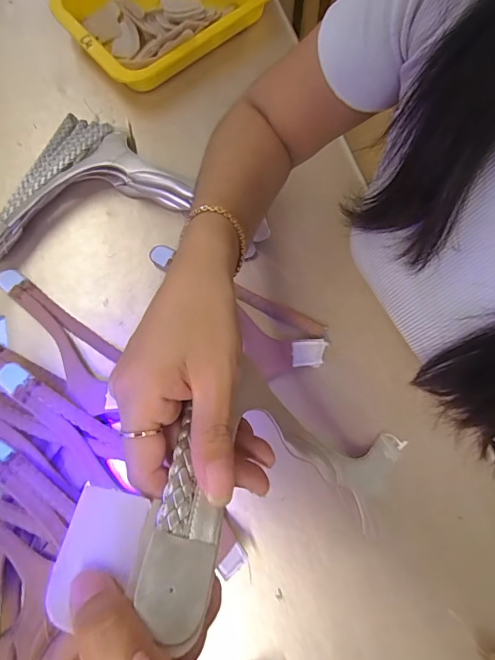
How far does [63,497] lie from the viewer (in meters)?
0.373

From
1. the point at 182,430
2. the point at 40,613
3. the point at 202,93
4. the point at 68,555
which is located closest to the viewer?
the point at 68,555

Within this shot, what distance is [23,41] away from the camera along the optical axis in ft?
1.633

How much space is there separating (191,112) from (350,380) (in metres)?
0.382

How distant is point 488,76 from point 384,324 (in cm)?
27.1

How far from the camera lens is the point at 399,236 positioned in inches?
10.85

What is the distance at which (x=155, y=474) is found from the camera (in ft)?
0.624

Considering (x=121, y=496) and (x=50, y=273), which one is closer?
(x=121, y=496)

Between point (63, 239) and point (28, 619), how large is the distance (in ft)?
1.166

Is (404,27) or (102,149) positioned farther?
(102,149)

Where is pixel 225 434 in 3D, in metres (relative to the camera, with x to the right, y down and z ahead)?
(-0.011, 0.047, 0.194)

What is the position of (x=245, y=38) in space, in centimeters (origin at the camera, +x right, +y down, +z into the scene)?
(-0.4, -39.2, 52.3)

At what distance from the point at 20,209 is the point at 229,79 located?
32.2 centimetres

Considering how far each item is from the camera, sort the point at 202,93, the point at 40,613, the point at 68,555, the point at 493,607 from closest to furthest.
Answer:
the point at 68,555 → the point at 40,613 → the point at 493,607 → the point at 202,93

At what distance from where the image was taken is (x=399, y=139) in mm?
246

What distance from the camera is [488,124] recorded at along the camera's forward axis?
196 mm

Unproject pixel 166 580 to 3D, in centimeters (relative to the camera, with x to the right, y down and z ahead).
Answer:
(-3.2, 9.5, 16.8)

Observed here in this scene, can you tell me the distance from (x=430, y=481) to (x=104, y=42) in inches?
25.35

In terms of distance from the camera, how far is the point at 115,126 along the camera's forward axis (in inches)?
19.09

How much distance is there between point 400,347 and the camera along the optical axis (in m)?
0.432

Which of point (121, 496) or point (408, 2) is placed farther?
point (408, 2)

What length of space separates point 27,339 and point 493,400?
409 millimetres

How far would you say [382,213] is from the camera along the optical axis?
0.902ft
